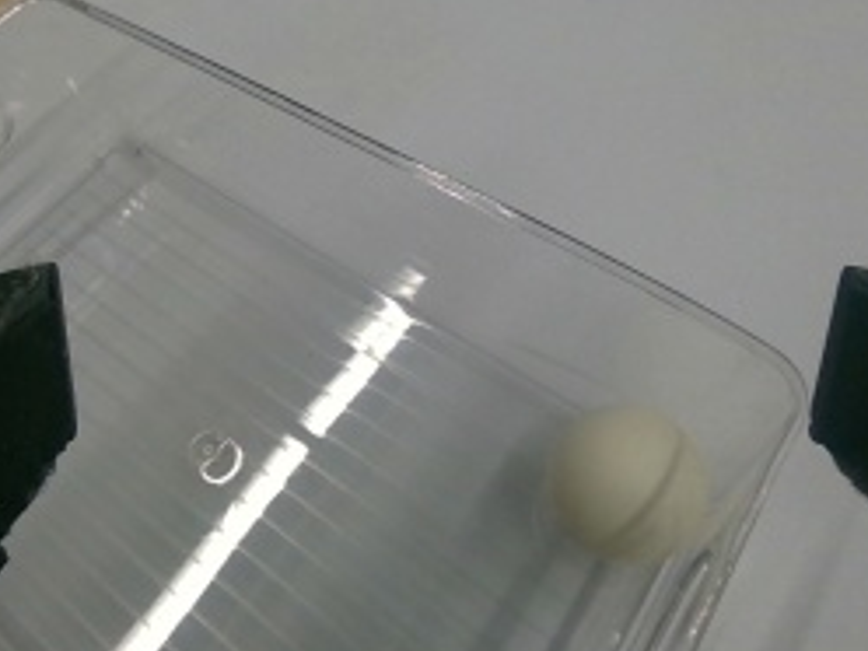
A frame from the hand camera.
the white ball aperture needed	41 mm
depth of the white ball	182 mm
